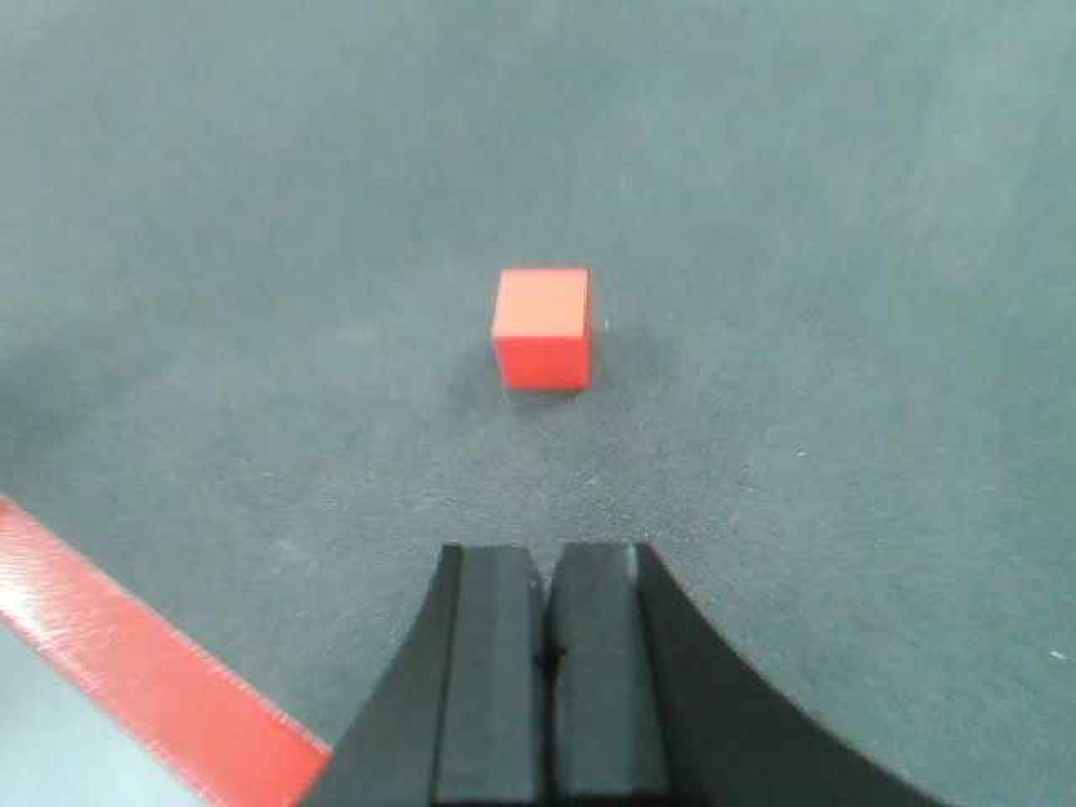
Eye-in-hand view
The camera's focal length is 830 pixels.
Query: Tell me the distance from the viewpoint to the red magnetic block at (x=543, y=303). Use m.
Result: about 0.327 meters
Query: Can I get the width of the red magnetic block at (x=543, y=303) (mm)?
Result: about 37 millimeters
